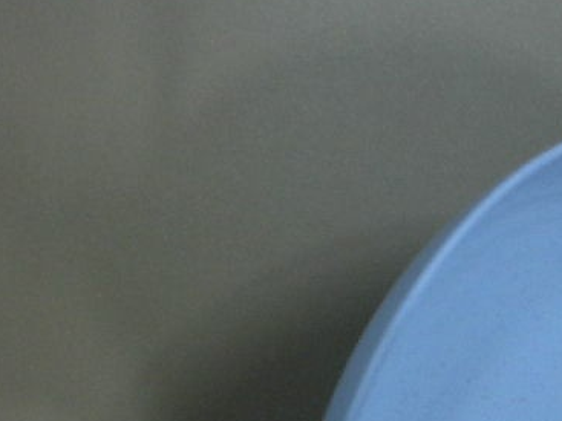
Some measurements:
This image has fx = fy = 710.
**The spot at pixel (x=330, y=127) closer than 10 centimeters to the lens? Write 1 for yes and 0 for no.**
0

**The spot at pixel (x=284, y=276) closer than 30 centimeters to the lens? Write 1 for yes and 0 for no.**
1

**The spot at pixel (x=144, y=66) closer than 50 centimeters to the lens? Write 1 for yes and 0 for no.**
1

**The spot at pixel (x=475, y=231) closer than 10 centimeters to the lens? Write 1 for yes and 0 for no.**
0

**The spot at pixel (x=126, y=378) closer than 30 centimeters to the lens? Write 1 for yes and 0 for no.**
1

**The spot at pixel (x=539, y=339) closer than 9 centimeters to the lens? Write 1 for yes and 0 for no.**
0

